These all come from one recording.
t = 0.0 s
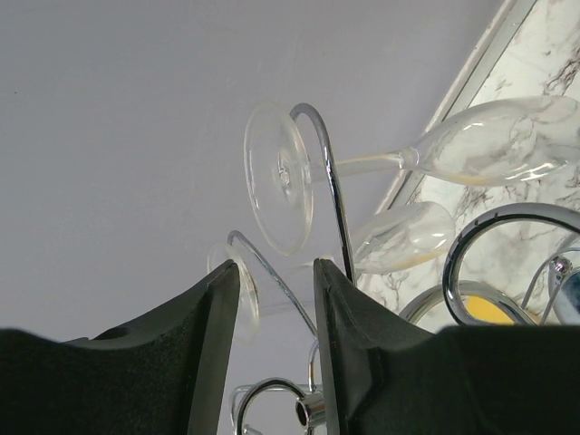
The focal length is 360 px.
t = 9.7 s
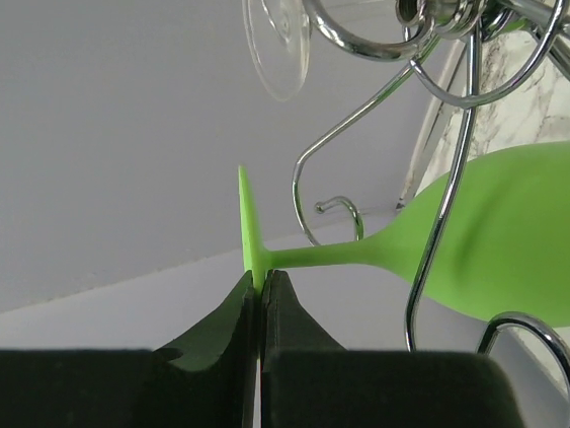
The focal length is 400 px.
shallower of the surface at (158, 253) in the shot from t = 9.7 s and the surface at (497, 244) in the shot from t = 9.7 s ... The surface at (497, 244) in the shot from t = 9.7 s.
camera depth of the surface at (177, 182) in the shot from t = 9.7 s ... 50.3 centimeters.
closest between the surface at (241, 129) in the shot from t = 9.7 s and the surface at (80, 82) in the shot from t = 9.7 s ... The surface at (80, 82) in the shot from t = 9.7 s.
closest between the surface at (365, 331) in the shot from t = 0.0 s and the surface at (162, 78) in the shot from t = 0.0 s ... The surface at (365, 331) in the shot from t = 0.0 s.
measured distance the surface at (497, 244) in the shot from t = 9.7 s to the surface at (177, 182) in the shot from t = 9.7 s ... 42.1 centimeters.
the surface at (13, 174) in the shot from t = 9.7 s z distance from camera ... 41.2 centimeters.
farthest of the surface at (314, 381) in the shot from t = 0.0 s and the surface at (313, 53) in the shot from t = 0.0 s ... The surface at (313, 53) in the shot from t = 0.0 s.
